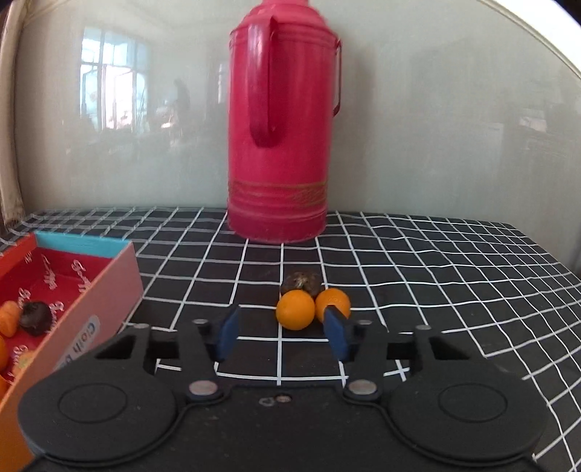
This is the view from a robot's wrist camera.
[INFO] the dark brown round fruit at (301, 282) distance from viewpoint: 9.2 in.
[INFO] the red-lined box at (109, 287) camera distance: 7.0 in.
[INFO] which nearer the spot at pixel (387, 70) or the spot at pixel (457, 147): The spot at pixel (387, 70).
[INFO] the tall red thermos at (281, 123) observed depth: 10.9 in.
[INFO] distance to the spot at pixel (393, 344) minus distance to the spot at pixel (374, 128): -13.1 in.
